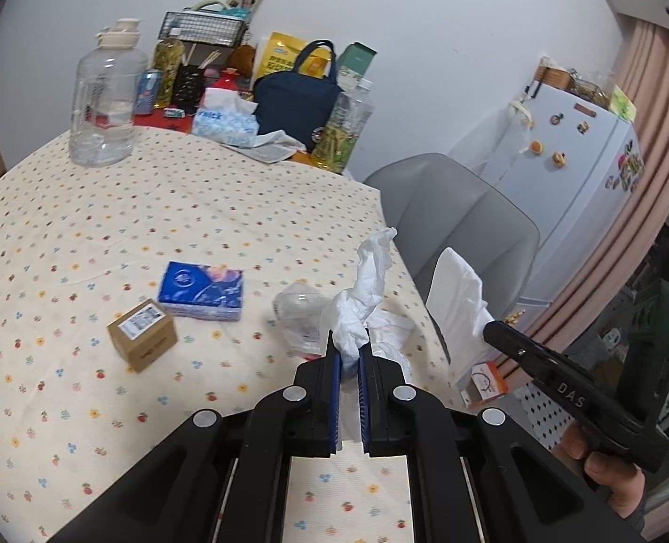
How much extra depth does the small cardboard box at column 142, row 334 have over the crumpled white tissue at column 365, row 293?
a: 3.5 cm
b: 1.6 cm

a

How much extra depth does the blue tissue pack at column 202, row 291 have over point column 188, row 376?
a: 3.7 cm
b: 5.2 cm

a

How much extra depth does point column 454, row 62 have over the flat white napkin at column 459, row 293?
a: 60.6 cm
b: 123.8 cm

a

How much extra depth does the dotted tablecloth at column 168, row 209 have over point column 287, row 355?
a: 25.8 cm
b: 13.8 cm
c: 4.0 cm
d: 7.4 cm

d

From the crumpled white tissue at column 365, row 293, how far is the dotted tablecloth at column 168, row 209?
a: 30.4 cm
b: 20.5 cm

a

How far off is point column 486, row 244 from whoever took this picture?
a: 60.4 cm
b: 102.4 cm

a

